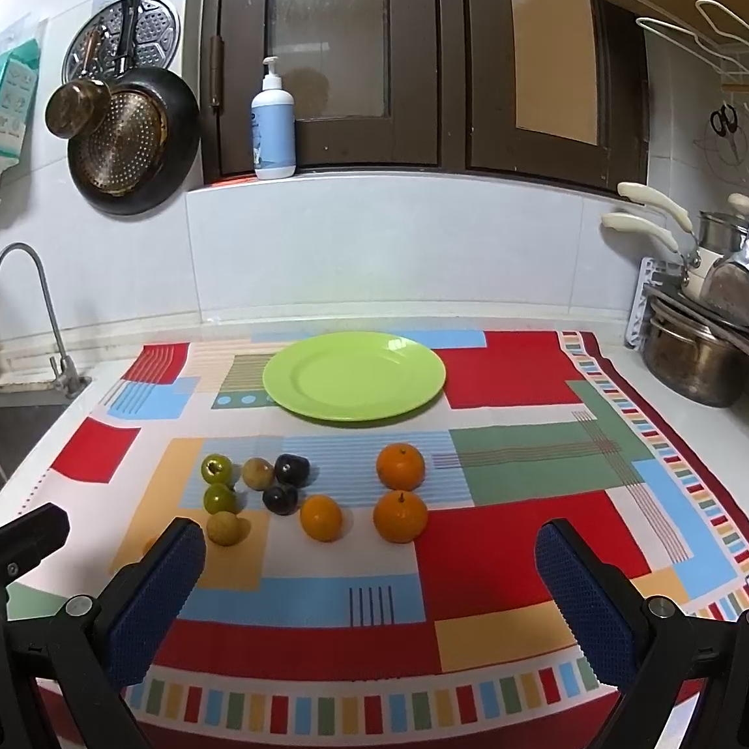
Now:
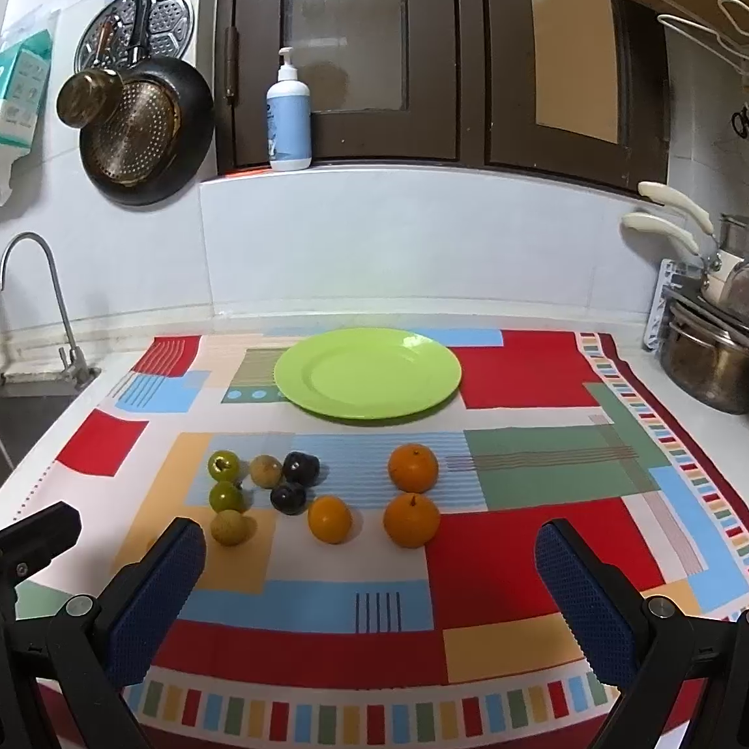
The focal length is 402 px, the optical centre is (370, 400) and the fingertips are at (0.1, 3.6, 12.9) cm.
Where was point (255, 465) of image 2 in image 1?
[247, 467]
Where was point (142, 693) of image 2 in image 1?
[144, 692]
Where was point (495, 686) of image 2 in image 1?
[488, 673]
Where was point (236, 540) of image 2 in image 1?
[231, 540]
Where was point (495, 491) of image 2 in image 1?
[481, 487]
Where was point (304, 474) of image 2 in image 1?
[295, 475]
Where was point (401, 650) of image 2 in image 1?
[394, 641]
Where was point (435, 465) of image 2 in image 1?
[421, 463]
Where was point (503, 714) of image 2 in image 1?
[497, 701]
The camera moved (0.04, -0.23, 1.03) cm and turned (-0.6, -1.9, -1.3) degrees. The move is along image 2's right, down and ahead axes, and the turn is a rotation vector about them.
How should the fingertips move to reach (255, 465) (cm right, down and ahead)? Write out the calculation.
In image 1: (247, 467)
Lens distortion: small
Corrected for the turn = (247, 467) rotated by (0.6, 1.9, 1.3) degrees = (260, 459)
Disparity in y = 459 - 465 = -6 px, too small to triangulate
Depth ≈ 32.0 cm
Right of the camera ≈ -9.5 cm
Down from the camera ≈ 5.3 cm
From the fingertips = (right, down, depth) - fingertips = (-9.5, 5.3, 32.0) - (0.1, 3.6, 12.9) = (-9.6, 1.7, 19.1) cm
If I closed now, would that point be between the fingertips? no
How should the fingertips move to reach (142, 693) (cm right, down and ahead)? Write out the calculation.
In image 1: (144, 692)
Lens distortion: too large to triangulate
Depth ≈ 16.5 cm
Right of the camera ≈ -13.8 cm
Down from the camera ≈ 17.7 cm
From the fingertips = (right, down, depth) - fingertips = (-13.8, 17.7, 16.5) - (0.1, 3.6, 12.9) = (-13.9, 14.1, 3.6) cm
If I closed now, would that point be between the fingertips? no
